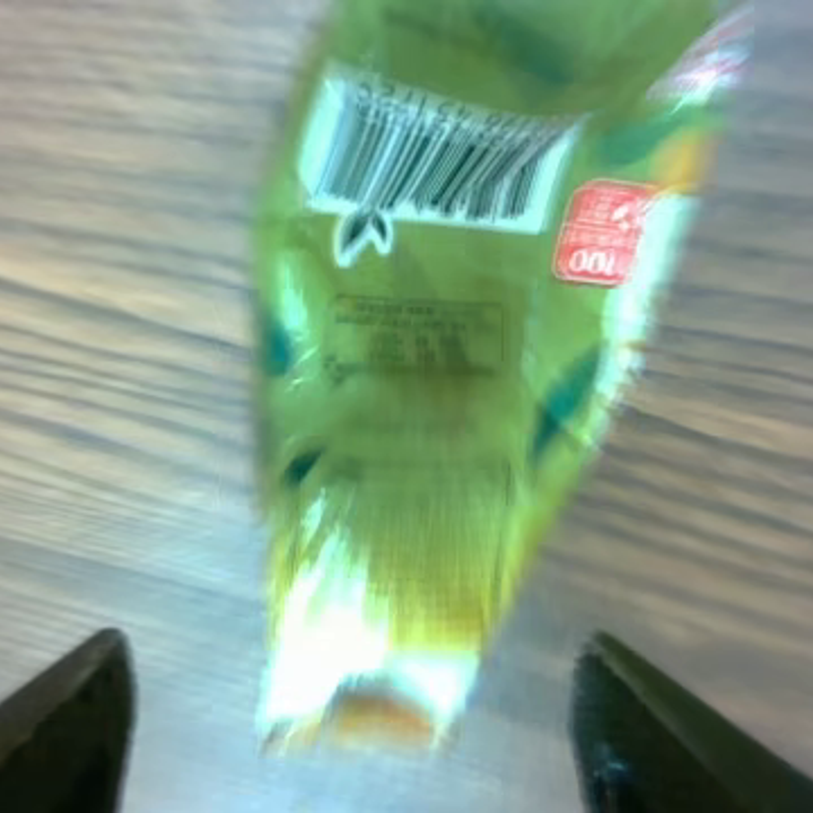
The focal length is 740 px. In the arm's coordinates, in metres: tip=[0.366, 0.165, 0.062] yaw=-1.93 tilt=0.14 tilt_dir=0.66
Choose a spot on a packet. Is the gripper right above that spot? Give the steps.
Packet: at (475, 215)
Going straight down, the gripper lands at: (361, 606)
Gap right in the picture ≈ 0.014 m
Gap up in the picture ≈ 0.056 m
Picture right, in the arm's axes = (cos(yaw), sin(yaw)) = (cos(-1.93), sin(-1.93)) = (-0.352, -0.936)
Picture up, in the arm's axes = (-sin(yaw), cos(yaw)) = (0.936, -0.352)
Move = gap right × picture right + gap up × picture up = 0.014 × (-0.352, -0.936) + 0.056 × (0.936, -0.352) = (0.047, -0.033) m
New position = tip + move = (0.366, 0.165) + (0.047, -0.033) = (0.413, 0.132) m
Distance to move = √(0.047² + (-0.033)²) = 0.057 m
Lined up (within 0.02 m)? 0.057 ≥ 0.02, so no
